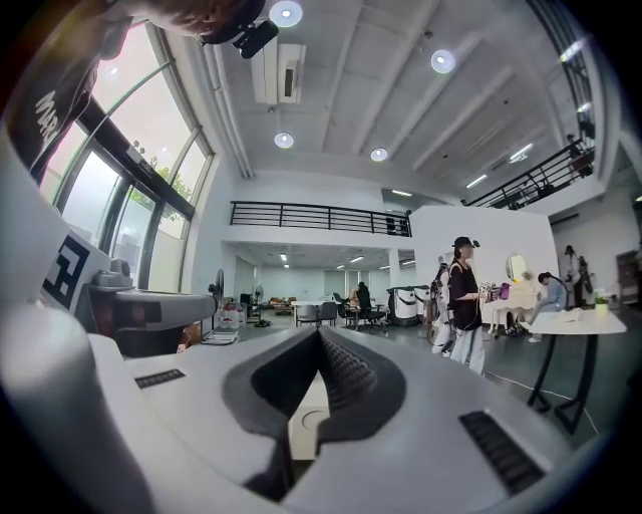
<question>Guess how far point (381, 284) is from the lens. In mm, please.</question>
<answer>Approximately 7686 millimeters</answer>
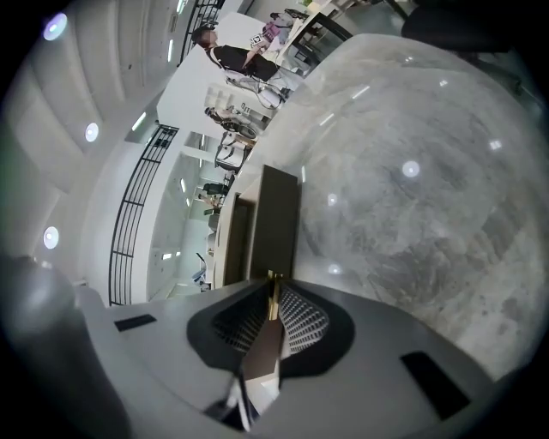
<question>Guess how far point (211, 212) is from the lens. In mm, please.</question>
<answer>Approximately 3231 millimeters</answer>
